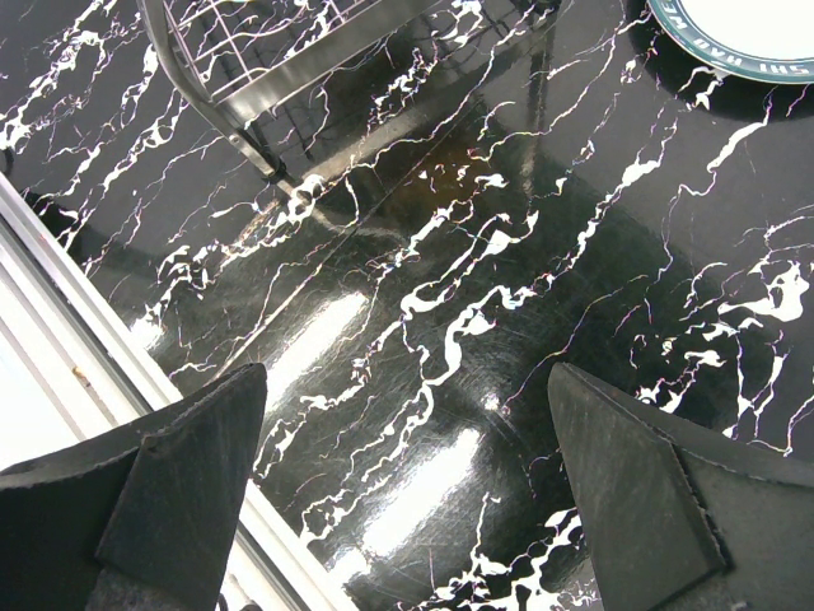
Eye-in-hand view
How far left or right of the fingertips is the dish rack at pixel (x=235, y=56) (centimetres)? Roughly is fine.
15 centimetres to the left
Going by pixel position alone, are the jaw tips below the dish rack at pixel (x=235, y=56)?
yes
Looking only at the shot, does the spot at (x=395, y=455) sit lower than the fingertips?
yes
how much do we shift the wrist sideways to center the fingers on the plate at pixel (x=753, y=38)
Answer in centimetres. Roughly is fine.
24 centimetres to the right
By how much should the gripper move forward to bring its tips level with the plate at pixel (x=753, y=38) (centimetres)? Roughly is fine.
about 29 centimetres
